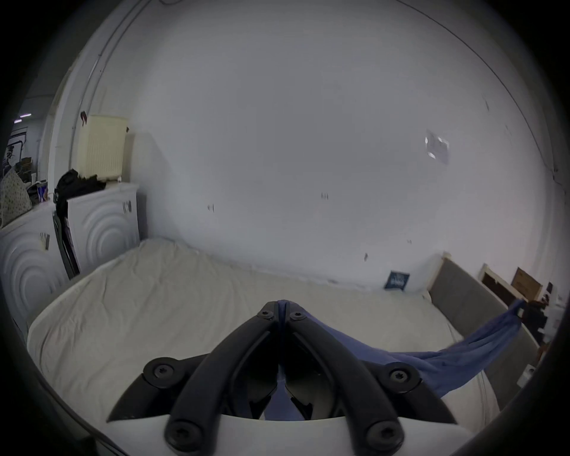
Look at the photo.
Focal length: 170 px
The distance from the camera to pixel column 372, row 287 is 37 in.
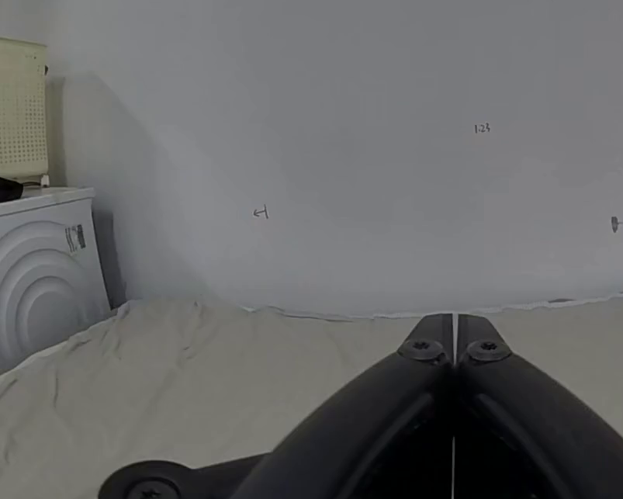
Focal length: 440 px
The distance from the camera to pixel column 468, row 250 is 44 in.
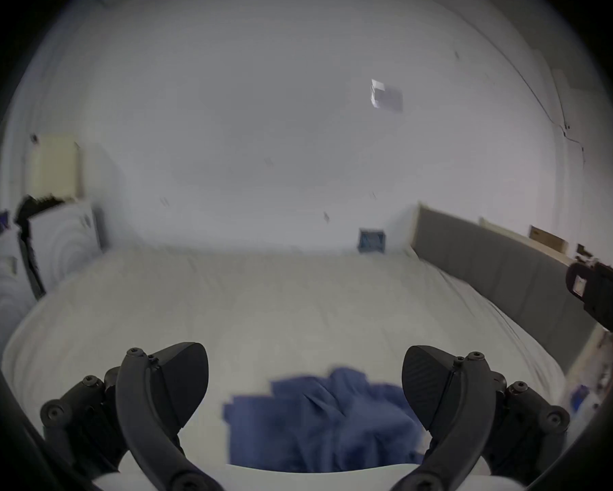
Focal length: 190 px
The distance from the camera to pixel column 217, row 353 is 15 in.
